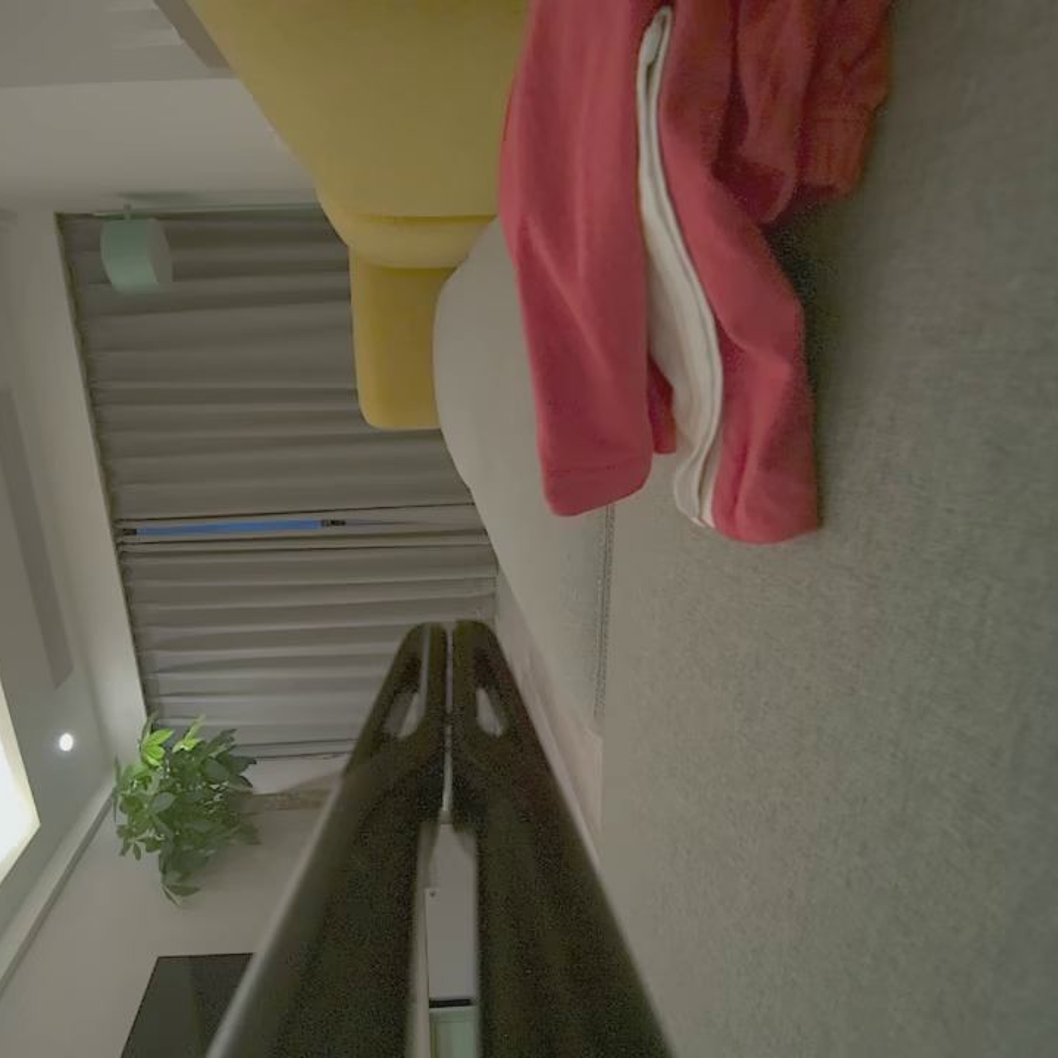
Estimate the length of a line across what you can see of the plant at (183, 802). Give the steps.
True size ≈ 75.5 cm
Edge pixels: (181, 734), (188, 895)
Size in the image = √((188 − 181)² + (895 − 734)²) = 161 px
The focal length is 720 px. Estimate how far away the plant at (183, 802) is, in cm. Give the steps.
Distance from the camera = focal length × true size / size in the image = 720 × 75.5 / 161 = 337.6 cm
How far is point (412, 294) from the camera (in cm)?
261.0
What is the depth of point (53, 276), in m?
3.35
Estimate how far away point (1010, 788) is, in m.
0.14
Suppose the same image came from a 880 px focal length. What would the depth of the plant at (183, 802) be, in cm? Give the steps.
Distance from the camera = focal length × true size / size in the image = 880 × 75.5 / 161 = 412.7 cm
